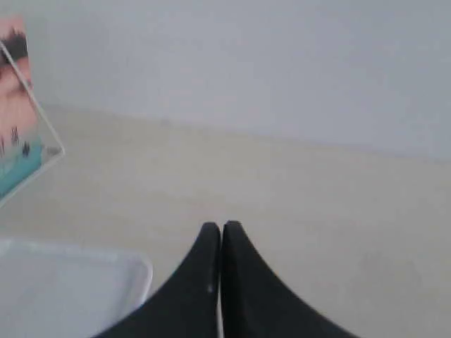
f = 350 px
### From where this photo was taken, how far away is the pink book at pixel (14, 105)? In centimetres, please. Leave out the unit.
45.7

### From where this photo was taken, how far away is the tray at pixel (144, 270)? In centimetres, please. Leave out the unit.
36.9

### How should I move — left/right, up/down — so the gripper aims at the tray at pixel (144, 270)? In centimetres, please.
8.1 to the left; 17.1 down

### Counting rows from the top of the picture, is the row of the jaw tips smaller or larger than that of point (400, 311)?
smaller

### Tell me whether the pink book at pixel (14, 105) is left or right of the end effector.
left

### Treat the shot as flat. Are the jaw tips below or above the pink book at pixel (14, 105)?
below

